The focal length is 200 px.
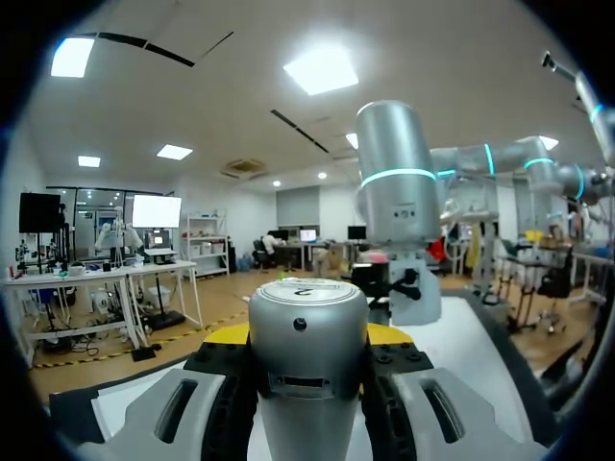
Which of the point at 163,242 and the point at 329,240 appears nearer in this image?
the point at 163,242

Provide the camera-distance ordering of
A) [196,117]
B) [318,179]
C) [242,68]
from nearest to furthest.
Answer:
1. [242,68]
2. [196,117]
3. [318,179]

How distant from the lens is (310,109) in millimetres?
2311

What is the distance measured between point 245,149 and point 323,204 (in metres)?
2.655

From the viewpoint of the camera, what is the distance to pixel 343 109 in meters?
2.300

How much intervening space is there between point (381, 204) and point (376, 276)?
80mm

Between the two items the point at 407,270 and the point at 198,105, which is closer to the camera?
the point at 407,270

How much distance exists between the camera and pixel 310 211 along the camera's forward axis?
553.5 cm

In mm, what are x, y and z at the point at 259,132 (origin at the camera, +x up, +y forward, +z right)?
(1665, 2838, -826)

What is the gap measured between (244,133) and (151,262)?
2332 mm

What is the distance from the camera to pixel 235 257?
17.072ft

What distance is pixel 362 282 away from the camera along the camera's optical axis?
0.740 feet

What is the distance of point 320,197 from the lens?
5.449m

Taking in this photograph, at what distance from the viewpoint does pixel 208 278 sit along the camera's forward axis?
13.876 ft

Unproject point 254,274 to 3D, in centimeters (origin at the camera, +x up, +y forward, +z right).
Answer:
(-91.7, 487.2, -144.3)

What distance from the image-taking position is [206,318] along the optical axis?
2.130 metres

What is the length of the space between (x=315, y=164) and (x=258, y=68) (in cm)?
303.3

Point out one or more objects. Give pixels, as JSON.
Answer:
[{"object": "inspection probe", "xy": [307, 311]}]
